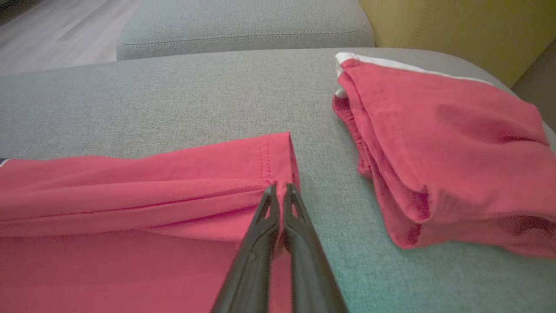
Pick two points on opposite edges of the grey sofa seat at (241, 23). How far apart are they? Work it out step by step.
Actual span: about 49.7 cm
Opposite edges: (122, 30), (366, 17)
Span in the image = sqrt((366 - 122)^2 + (30 - 17)^2) = 244 px
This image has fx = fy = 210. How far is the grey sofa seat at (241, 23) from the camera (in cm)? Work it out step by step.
Depth = focal length * actual span / span in the image = 210 * 49.7 / 244 = 42.8 cm
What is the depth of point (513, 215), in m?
0.103
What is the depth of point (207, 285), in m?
0.112
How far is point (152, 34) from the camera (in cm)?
39.9
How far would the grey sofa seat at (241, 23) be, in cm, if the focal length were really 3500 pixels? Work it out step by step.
Depth = focal length * actual span / span in the image = 3500 * 49.7 / 244 = 712.9 cm
